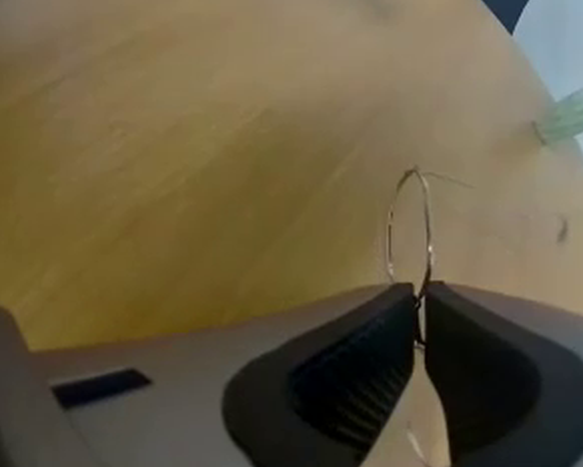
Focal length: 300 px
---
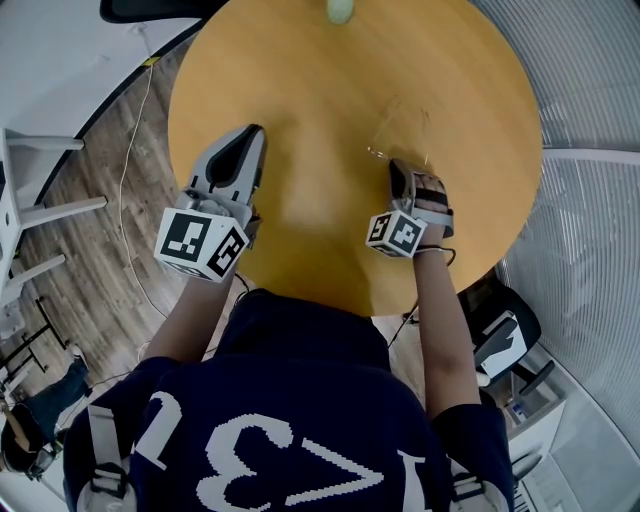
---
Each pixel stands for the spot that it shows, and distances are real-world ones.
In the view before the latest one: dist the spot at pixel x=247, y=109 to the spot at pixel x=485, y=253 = 185 millimeters.
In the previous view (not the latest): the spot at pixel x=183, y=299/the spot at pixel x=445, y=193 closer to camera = The spot at pixel x=183, y=299.
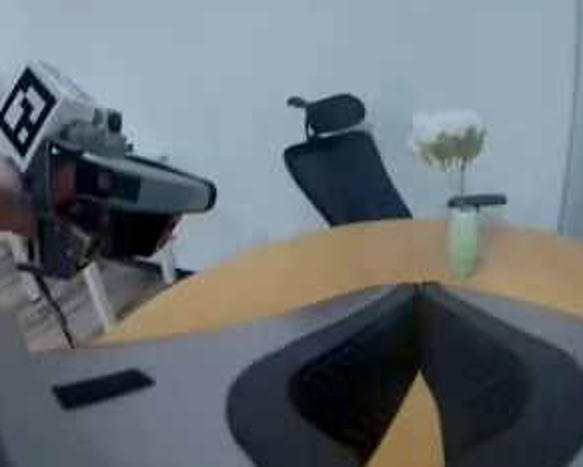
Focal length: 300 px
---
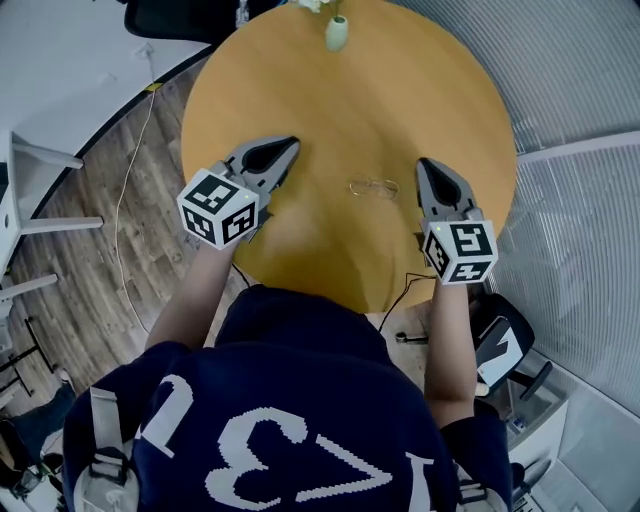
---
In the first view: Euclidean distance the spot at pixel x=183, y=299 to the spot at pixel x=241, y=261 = 27 millimeters.
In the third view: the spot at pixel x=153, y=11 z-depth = 1438 millimeters.
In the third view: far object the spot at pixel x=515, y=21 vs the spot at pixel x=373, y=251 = The spot at pixel x=515, y=21.
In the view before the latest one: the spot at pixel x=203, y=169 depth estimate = 1664 millimeters.
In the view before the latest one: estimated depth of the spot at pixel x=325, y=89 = 1218 millimeters.
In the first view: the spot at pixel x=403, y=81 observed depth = 205 millimeters.
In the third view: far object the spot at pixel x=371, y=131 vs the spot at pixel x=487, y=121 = The spot at pixel x=371, y=131.
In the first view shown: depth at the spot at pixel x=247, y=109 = 149 millimeters.
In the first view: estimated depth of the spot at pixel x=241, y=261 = 134 millimeters.
